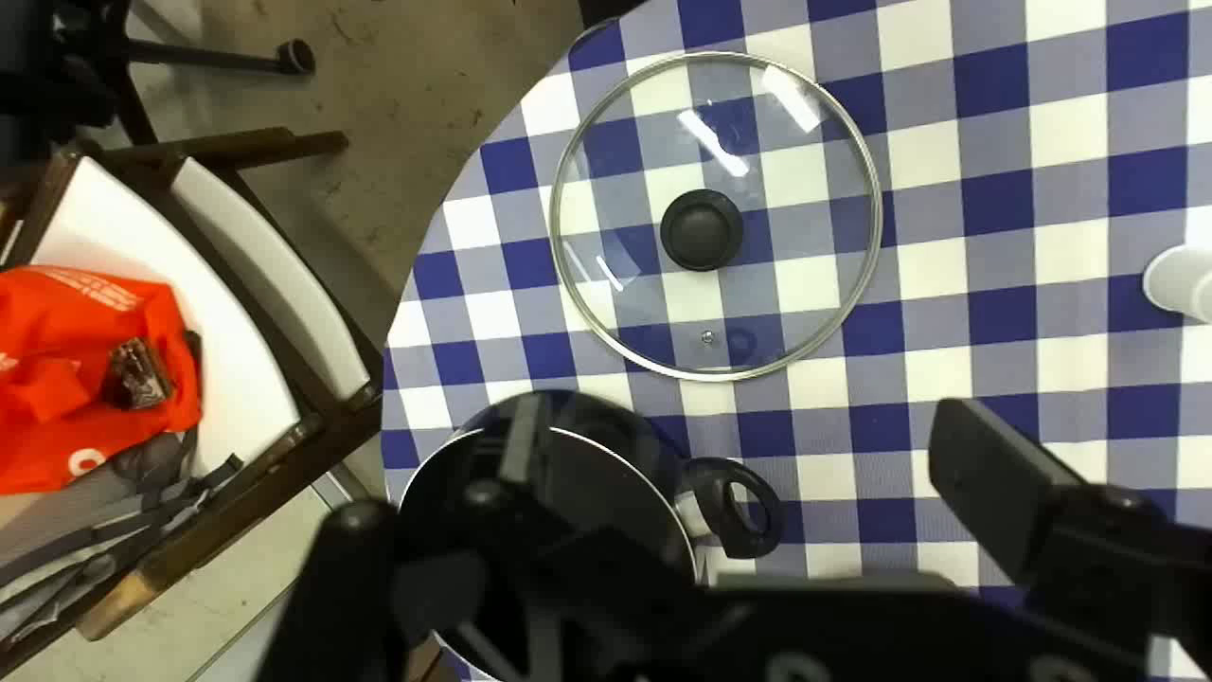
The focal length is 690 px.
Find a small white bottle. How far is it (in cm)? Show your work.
Position in the image: (1180, 282)
Opposite edges: (1176, 246), (1176, 312)
Size in pixels = 312 − 246 = 66 px
Actual size ≈ 4.4 cm
Distance = focal length × actual size / size in pixels = 690 × 4.4 / 66 = 46.0 cm
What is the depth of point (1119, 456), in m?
0.508
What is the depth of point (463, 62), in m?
1.334
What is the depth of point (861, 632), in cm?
8.9
